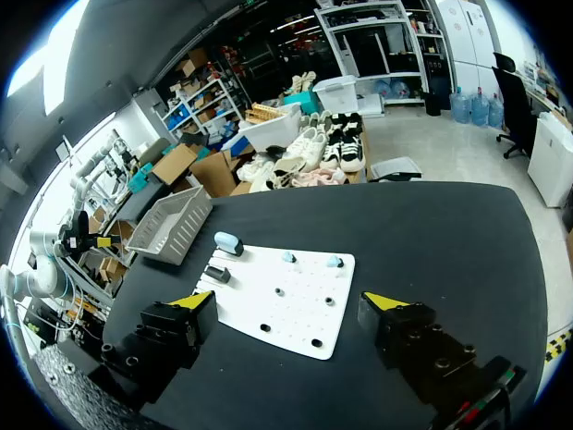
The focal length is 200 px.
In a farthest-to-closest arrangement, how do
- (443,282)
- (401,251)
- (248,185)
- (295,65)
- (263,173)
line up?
(295,65) → (248,185) → (263,173) → (401,251) → (443,282)

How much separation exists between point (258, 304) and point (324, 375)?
5.97 inches

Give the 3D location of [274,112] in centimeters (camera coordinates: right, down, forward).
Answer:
(-8.0, -70.4, 120.3)

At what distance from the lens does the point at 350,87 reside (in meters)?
1.06

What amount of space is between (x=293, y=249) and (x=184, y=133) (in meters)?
4.59

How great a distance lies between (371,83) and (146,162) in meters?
3.95

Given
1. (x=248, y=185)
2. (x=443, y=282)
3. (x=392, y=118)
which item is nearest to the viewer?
(x=443, y=282)

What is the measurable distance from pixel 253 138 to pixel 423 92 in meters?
2.56

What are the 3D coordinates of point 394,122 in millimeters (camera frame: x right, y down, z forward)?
(1380, -1211, 2038)

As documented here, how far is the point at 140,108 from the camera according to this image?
333.9 cm

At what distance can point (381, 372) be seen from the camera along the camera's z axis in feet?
0.51

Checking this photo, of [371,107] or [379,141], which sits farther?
[379,141]

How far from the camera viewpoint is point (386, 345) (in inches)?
2.30

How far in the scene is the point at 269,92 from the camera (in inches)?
133.37

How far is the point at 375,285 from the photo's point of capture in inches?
9.41

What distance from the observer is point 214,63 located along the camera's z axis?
248.1 cm

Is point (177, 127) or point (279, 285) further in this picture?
point (177, 127)

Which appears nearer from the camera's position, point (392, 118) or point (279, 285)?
point (279, 285)

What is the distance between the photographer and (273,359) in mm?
220

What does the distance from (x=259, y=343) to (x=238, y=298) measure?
8.9cm

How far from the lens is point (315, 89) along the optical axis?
115.2cm

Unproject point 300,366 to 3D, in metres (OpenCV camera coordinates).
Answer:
(0.018, 0.200, 0.200)

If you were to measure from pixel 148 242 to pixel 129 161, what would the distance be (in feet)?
3.38
